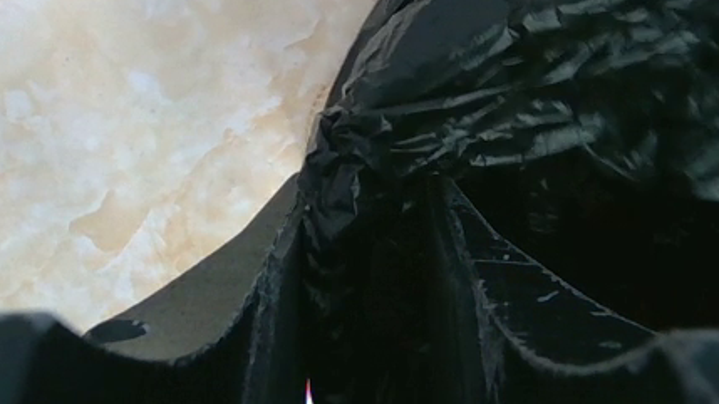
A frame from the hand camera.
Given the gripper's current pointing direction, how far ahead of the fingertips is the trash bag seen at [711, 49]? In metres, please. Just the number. 0.013
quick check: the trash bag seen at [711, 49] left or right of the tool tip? right
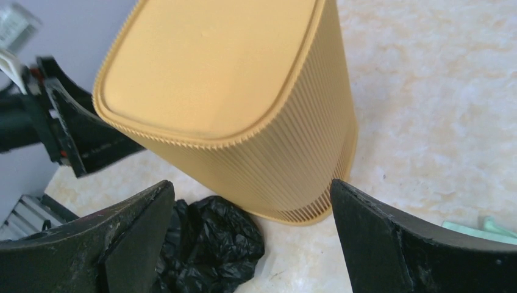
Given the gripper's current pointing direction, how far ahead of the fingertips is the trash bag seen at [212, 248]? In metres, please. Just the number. 0.067
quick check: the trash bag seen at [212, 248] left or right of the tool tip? left
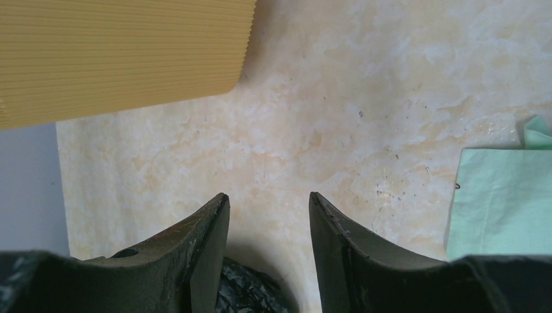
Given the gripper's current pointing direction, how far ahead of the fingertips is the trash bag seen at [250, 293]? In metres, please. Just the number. 0.015
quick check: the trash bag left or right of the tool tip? left
